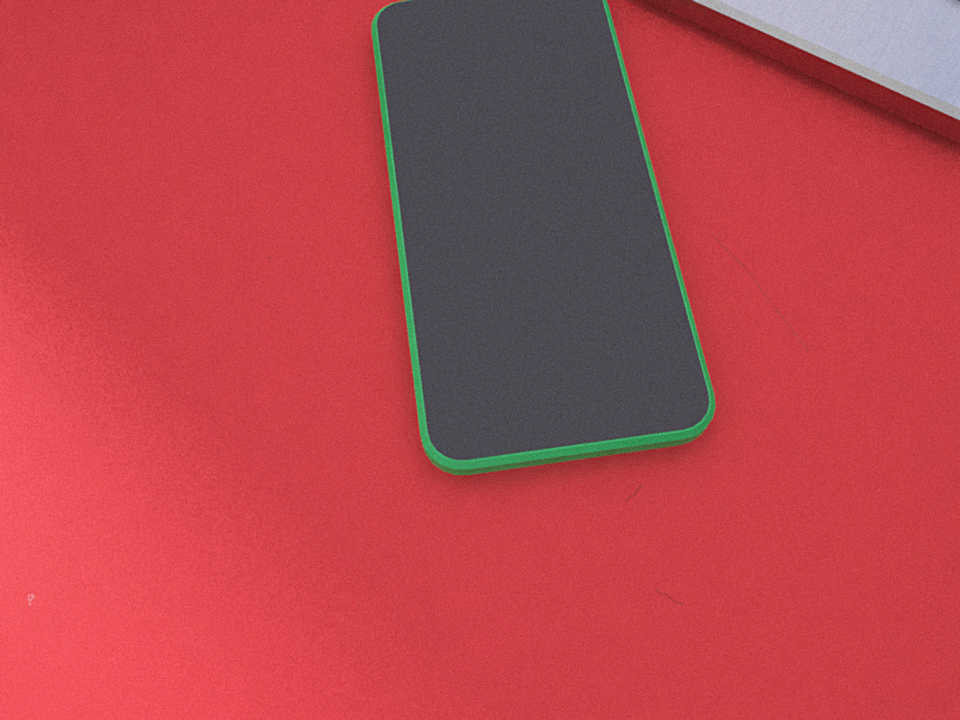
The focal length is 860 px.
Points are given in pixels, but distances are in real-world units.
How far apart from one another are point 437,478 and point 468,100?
0.382 feet

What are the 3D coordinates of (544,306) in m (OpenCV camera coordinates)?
(0.017, -0.014, 0.232)

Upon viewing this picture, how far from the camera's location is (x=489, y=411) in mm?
220

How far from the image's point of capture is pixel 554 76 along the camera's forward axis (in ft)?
0.87

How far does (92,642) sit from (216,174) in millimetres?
136

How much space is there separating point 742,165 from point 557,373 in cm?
9.3

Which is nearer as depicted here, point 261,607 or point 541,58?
point 261,607

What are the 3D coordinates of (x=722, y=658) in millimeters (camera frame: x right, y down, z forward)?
(57, 71, 203)

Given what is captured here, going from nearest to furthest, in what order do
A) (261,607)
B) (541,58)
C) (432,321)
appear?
(261,607)
(432,321)
(541,58)

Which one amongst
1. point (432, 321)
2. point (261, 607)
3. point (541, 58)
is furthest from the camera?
point (541, 58)

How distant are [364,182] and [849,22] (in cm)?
15.7

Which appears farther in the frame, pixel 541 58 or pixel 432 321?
pixel 541 58

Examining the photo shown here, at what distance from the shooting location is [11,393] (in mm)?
232

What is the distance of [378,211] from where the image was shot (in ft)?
0.83

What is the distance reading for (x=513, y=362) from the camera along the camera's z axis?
225 millimetres

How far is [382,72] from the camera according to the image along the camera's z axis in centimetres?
26.5

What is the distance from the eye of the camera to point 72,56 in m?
0.28

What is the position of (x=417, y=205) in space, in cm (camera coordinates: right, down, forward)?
(-1.8, -4.4, 24.5)

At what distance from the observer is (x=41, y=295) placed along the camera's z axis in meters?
0.24

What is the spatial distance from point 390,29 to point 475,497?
15.2cm

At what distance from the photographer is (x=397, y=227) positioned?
0.799 ft

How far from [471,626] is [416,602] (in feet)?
0.05

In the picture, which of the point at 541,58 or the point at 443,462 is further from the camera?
the point at 541,58
